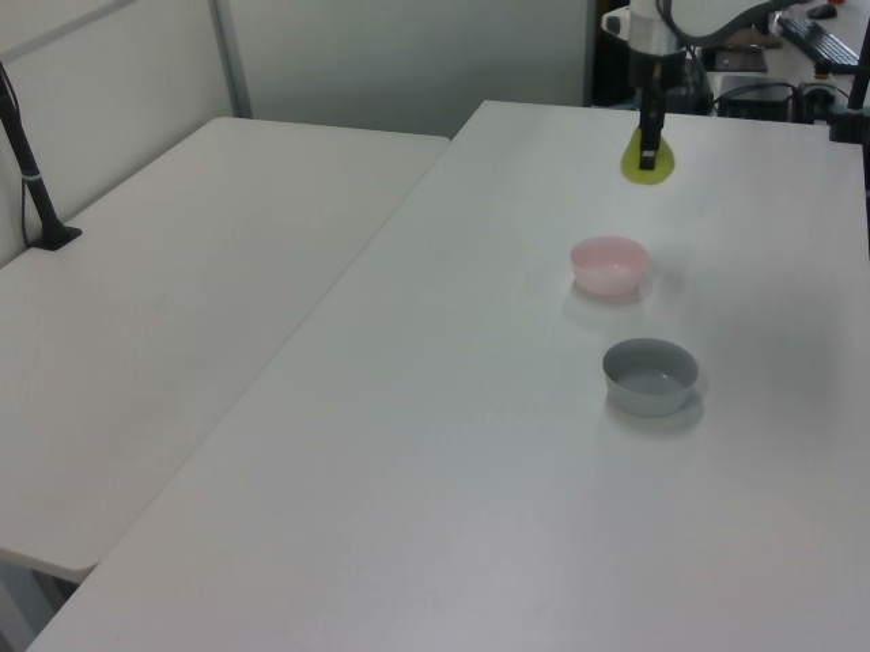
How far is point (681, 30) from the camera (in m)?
0.970
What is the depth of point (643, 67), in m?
1.123
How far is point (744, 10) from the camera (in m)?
0.927
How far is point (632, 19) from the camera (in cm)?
109.3
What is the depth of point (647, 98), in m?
1.148
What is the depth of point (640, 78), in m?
1.135
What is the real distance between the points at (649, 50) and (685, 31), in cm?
13.3
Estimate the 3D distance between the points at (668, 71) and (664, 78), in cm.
1.0
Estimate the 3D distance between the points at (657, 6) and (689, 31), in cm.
11.7
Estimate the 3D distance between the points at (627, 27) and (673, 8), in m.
0.163
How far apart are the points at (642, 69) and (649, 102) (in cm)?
4.7
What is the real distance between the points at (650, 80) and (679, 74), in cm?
4.0
